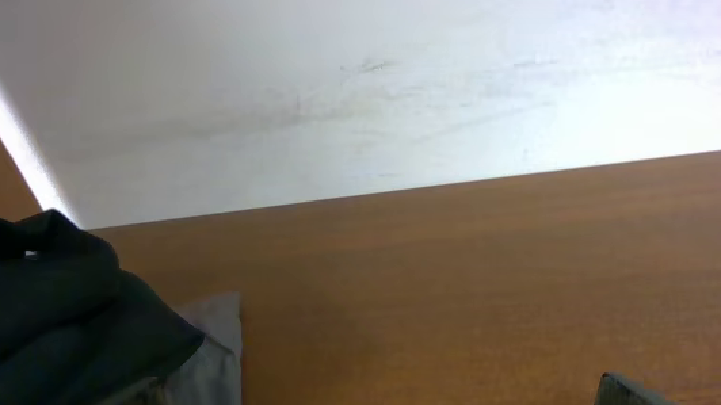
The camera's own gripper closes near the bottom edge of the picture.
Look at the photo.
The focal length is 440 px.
Prompt: Do you need to move left to be aligned with the grey fabric at <214, 385>?
Response: Yes

Prompt: Tell the distance of the fingers tips to the black garment at <31, 310>.
Response: About 7.9 inches

Prompt: Quick check: fingertips to the grey fabric at <214, 385>, along the approach axis, how far?
Response: About 6.9 inches

